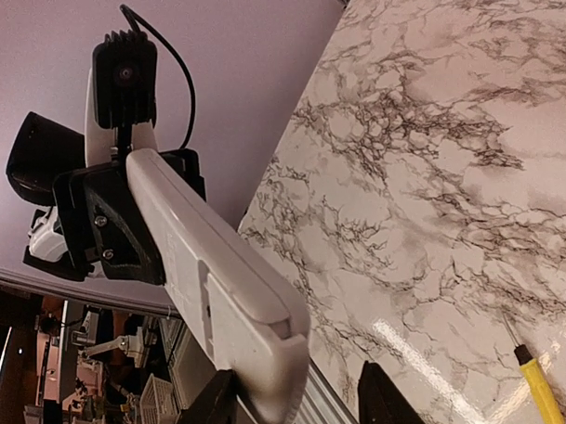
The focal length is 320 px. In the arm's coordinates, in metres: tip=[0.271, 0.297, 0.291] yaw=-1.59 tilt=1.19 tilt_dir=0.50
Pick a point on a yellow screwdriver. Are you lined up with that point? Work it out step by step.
Yellow screwdriver: at (542, 393)
Spot straight below the gripper: (297, 380)
Gap right in the image ≈ 0.030 m
Gap up in the image ≈ -0.049 m
Image right, in the arm's axes = (cos(yaw), sin(yaw)) = (cos(-1.59), sin(-1.59)) = (-0.019, -1.000)
Image up, in the arm's axes = (-sin(yaw), cos(yaw)) = (1.000, -0.019)
Move = gap right × image right + gap up × image up = 0.030 × (-0.019, -1.000) + (-0.049) × (1.000, -0.019) = (-0.050, -0.029) m
Target = tip + move = (0.271, 0.297) + (-0.050, -0.029) = (0.221, 0.268) m
Distance to move = √((-0.050)² + (-0.029)²) = 0.058 m
Lined up (within 0.02 m)? 0.058 ≥ 0.02, so no
